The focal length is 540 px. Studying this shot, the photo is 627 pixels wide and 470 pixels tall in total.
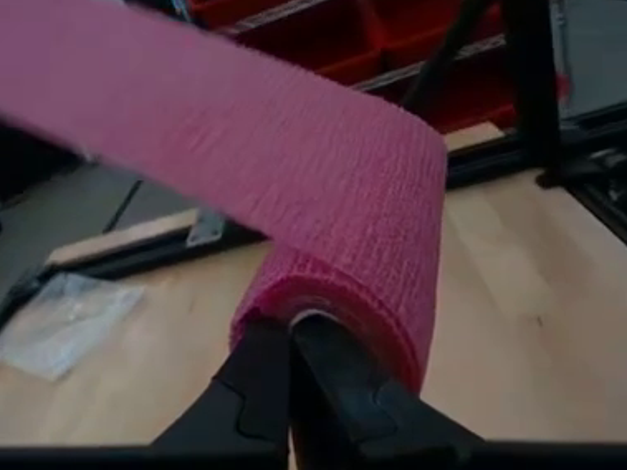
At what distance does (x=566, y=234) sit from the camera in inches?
21.04

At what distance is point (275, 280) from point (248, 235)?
0.604 meters

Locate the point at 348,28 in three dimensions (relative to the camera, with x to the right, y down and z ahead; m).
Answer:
(0.115, -0.721, 1.921)

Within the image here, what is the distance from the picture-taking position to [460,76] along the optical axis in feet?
6.491

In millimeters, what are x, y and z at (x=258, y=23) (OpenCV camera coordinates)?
(-186, -705, 1791)

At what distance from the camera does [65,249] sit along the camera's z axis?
0.863 m

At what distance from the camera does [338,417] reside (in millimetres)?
68

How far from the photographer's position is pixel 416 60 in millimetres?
1882

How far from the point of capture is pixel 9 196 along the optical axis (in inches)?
167.76

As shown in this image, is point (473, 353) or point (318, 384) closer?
point (318, 384)

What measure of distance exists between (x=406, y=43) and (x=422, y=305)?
187.4cm

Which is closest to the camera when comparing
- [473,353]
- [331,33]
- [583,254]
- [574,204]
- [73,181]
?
[473,353]

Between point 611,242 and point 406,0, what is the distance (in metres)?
1.662

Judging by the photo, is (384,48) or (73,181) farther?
(73,181)

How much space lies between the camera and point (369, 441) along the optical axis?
61mm

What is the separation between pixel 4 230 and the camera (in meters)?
3.703

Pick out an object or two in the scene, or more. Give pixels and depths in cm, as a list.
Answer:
- loose roll (349,257): 10.6 cm

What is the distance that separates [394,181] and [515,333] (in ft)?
1.137
